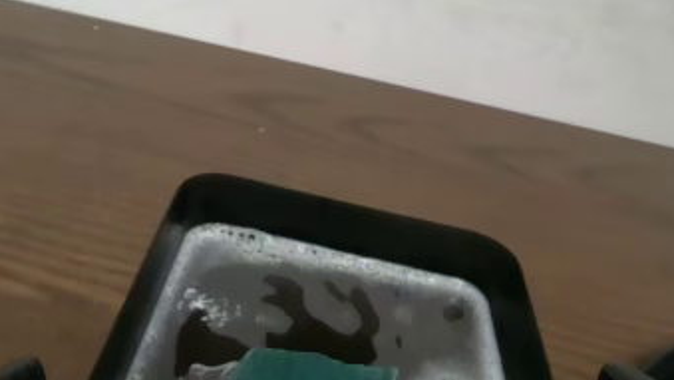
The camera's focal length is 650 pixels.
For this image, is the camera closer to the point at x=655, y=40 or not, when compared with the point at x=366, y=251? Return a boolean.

False

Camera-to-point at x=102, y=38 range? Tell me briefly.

The point at x=102, y=38 sits about 54.3 centimeters away.

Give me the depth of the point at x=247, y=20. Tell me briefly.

57.6 centimeters, roughly.

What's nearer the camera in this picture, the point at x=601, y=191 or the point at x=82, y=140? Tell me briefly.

That's the point at x=82, y=140.

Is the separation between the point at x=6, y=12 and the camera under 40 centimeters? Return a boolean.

False

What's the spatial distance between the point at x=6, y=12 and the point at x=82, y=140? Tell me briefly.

Just about 20.6 centimeters.

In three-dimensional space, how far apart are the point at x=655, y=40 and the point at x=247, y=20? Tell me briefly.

That's roughly 37.1 centimeters.

